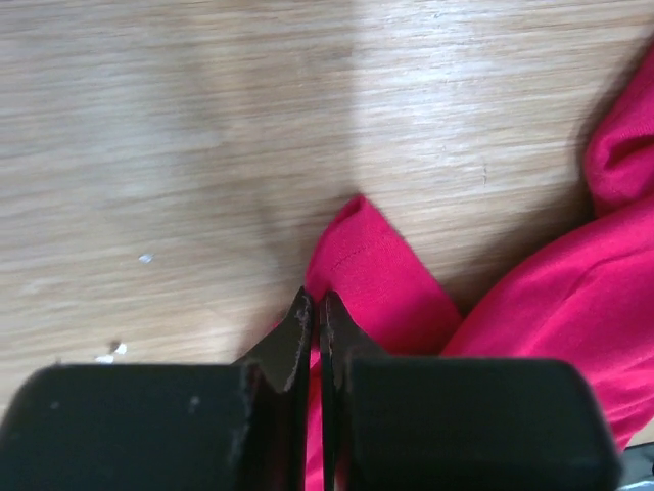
Question: What distance is pixel (x=250, y=319) from the camera at? No need to be exact. Don't use digits.
Answer: one hundred sixty-three millimetres

Question: Of the two, pixel (x=609, y=113) and pixel (x=31, y=83), which is closest to the camera?
Answer: pixel (x=31, y=83)

Question: Depth-wise, which is further back, pixel (x=346, y=285) or pixel (x=206, y=163)?
Answer: pixel (x=346, y=285)

Question: From the camera, how far is pixel (x=63, y=194)? No need to be exact. Don't use digits.
Answer: one hundred fourteen millimetres

Question: From pixel (x=63, y=194), how far is pixel (x=250, y=319)? No need to be exact. Don't use digits.
Answer: eighty millimetres

